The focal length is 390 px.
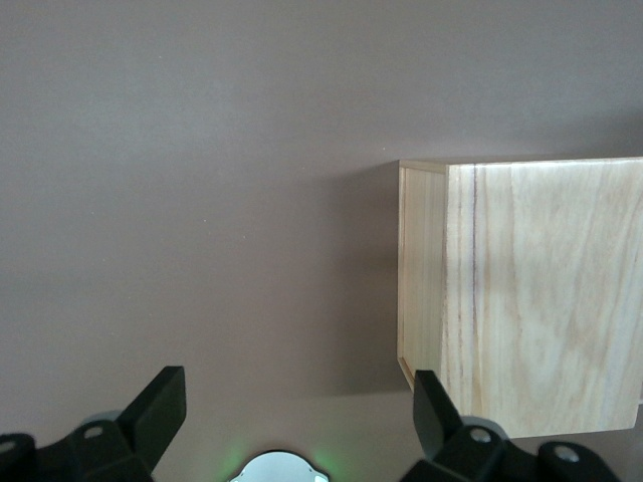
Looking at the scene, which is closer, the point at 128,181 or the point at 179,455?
the point at 128,181

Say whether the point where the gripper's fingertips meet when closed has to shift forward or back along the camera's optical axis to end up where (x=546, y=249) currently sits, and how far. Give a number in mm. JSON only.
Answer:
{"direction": "forward", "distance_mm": 263}

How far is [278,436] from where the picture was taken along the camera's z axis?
2.327 ft

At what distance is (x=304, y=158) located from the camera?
1.969ft

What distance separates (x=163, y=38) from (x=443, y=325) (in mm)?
543

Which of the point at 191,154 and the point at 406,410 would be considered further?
the point at 406,410

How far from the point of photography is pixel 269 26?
555mm

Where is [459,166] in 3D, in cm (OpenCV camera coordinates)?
(14.0, -8.2, 40.2)

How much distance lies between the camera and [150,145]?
0.582 metres

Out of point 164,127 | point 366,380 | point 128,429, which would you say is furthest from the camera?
point 366,380

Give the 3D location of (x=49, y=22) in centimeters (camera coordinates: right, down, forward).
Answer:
(-38.2, -31.0, 53.8)

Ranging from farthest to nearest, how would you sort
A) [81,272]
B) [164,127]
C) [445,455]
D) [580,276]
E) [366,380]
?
[366,380] → [81,272] → [164,127] → [580,276] → [445,455]

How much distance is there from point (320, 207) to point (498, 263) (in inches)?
11.27

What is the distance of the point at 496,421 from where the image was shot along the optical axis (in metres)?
0.477

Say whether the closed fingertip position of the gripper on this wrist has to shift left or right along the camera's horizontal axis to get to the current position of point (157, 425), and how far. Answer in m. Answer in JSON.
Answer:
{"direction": "left", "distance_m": 0.044}

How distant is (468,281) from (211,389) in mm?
485

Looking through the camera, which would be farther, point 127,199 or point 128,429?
point 127,199

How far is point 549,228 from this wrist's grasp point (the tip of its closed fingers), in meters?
0.372

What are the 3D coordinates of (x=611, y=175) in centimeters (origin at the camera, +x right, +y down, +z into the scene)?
(30.7, -7.5, 41.3)

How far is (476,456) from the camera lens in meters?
0.097

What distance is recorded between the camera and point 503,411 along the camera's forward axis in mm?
475

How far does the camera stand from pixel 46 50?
1.790 feet

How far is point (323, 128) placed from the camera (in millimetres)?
591

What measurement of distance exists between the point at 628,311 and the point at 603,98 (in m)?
0.354

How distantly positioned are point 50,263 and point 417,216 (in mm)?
572

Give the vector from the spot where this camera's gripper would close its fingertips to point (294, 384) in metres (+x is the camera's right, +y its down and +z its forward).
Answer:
(-0.042, 0.183, 0.523)

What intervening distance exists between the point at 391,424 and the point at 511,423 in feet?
0.932
